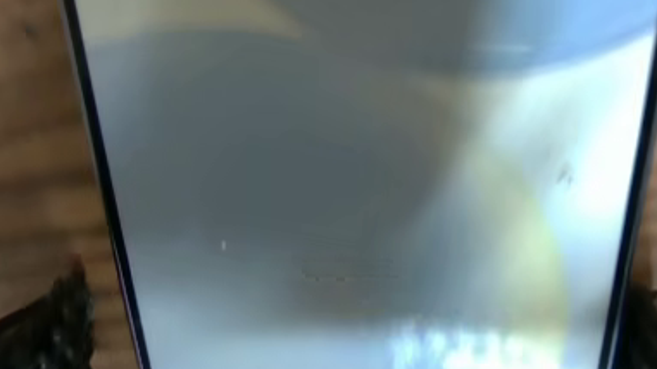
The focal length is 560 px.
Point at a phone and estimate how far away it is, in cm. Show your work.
Location: (369, 56)
Edge pixels: (93, 151), (649, 151)
Size in the image = 649 − 93 = 556 px
Actual size ≈ 7.8 cm
Depth = focal length × actual size / size in the image = 560 × 7.8 / 556 = 7.9 cm
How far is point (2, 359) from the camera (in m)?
0.075
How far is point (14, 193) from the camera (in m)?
0.087
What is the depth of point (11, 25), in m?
0.077
